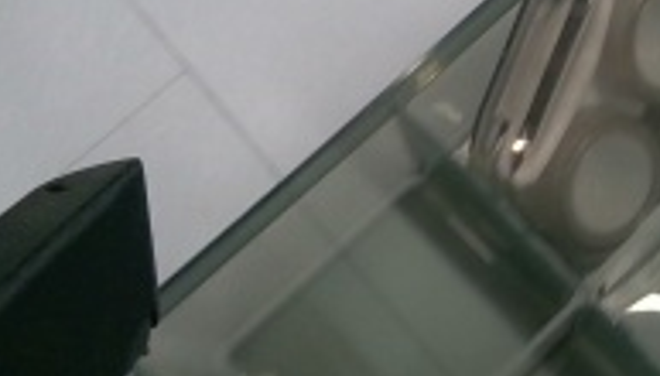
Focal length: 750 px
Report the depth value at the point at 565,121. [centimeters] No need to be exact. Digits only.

13

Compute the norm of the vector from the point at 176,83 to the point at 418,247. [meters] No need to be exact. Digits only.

0.08

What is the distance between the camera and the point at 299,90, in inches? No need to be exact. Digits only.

7

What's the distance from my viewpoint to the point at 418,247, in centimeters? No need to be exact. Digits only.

16

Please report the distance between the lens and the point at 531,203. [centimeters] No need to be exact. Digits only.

13

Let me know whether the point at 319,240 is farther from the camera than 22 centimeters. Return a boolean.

False

